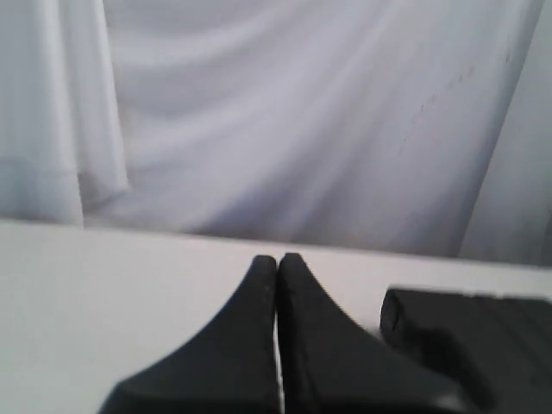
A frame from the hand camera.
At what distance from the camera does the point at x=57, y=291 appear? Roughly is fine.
about 21 inches

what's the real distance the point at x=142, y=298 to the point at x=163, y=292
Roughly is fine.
about 1 inch

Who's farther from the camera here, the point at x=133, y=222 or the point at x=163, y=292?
the point at x=133, y=222

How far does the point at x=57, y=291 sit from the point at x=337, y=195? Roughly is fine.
about 22 inches

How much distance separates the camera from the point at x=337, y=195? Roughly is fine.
about 36 inches

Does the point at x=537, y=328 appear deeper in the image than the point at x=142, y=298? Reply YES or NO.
NO

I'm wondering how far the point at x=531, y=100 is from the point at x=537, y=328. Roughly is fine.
about 20 inches

